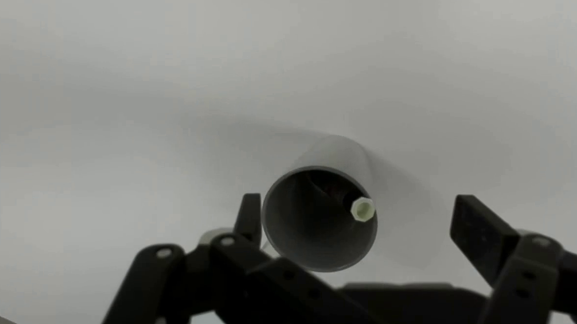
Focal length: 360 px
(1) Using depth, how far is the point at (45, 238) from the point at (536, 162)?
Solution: 60.7 centimeters
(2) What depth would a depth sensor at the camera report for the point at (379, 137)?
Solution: 36.0 centimeters
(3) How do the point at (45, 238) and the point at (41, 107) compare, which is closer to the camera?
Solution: The point at (41, 107)
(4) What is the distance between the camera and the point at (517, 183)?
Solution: 34.5 centimeters
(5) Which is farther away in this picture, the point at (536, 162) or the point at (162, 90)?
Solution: The point at (162, 90)
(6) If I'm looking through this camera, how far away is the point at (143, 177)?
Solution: 43.7 centimeters
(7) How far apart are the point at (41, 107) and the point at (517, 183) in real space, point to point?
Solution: 53.5 centimeters
